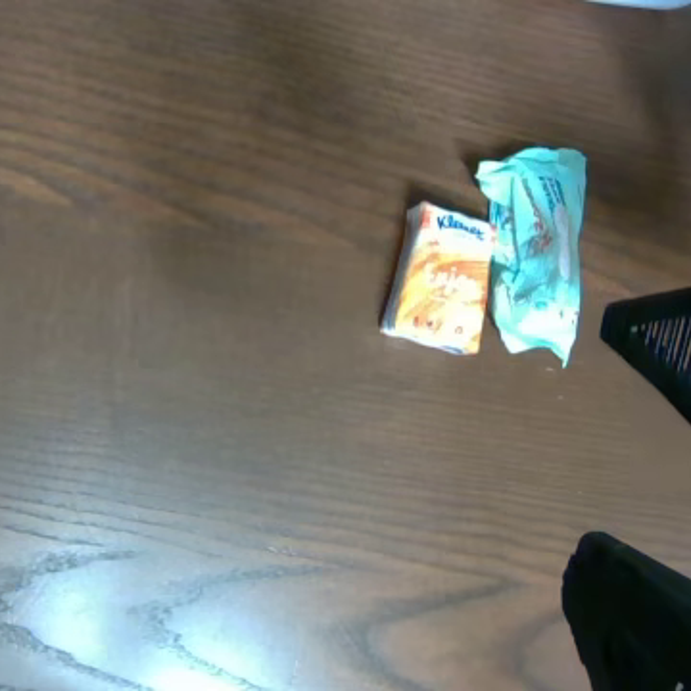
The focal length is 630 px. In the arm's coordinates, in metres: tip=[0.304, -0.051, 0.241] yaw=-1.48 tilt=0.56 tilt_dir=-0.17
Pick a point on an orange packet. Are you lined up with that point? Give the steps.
Orange packet: pixel (438, 298)
Going straight down, the gripper lands at: (190, 445)
Error right in the image ~ 0.129 m
Error up in the image ~ 0.080 m
Image right, in the arm's axes = (cos(yaw), sin(yaw)) = (cos(-1.48), sin(-1.48)) = (0.091, -0.996)
Image up, in the arm's axes = (-sin(yaw), cos(yaw)) = (0.996, 0.091)
Move = error right * image right + error up * image up = 0.129 * (0.091, -0.996) + 0.080 * (0.996, 0.091) = (0.091, -0.121) m
Target = tip + move = (0.304, -0.051) + (0.091, -0.121) = (0.395, -0.172) m
Distance to move = sqrt(0.091**2 + (-0.121)**2) = 0.151 m
Lined up (within 0.02 m)? 0.151 >= 0.02, so no
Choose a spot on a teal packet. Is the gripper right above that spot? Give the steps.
Teal packet: pixel (532, 183)
Going straight down, the gripper lands at: (190, 445)
Error right in the image ~ 0.180 m
Error up in the image ~ 0.143 m
Image right, in the arm's axes = (cos(yaw), sin(yaw)) = (cos(-1.48), sin(-1.48)) = (0.091, -0.996)
Image up, in the arm's axes = (-sin(yaw), cos(yaw)) = (0.996, 0.091)
Move = error right * image right + error up * image up = 0.180 * (0.091, -0.996) + 0.143 * (0.996, 0.091) = (0.159, -0.166) m
Target = tip + move = (0.304, -0.051) + (0.159, -0.166) = (0.463, -0.217) m
Distance to move = sqrt(0.159**2 + (-0.166)**2) = 0.230 m
Lined up (within 0.02 m)? 0.230 >= 0.02, so no
